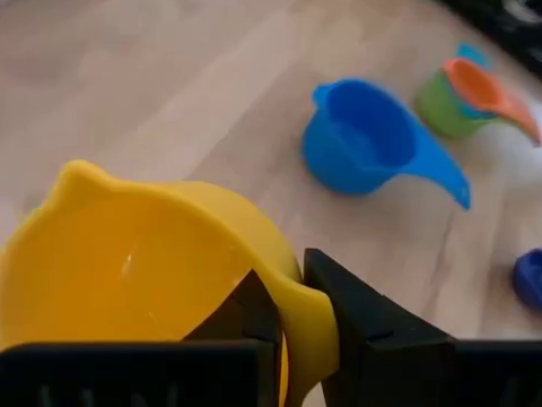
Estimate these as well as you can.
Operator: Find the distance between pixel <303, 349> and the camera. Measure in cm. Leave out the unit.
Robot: 7.5
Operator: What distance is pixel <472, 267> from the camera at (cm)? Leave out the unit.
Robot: 29.7
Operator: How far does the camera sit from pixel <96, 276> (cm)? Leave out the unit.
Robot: 11.3
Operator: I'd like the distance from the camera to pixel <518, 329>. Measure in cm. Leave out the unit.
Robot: 28.6
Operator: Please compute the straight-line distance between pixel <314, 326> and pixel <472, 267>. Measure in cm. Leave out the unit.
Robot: 27.1
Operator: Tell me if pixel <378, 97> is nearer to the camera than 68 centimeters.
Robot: yes
